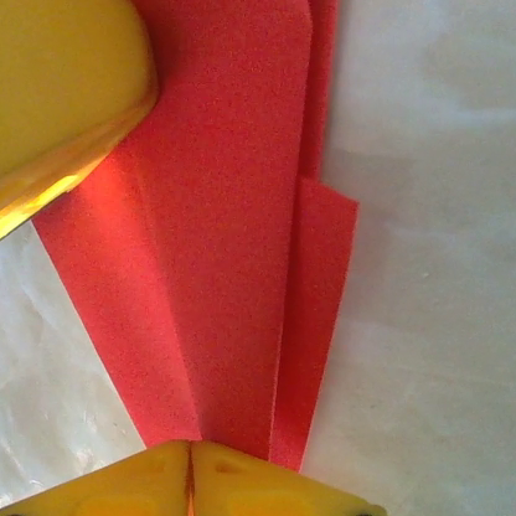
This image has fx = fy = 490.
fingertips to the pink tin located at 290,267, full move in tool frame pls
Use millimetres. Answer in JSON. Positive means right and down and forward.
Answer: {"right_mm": null, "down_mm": null, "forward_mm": null}
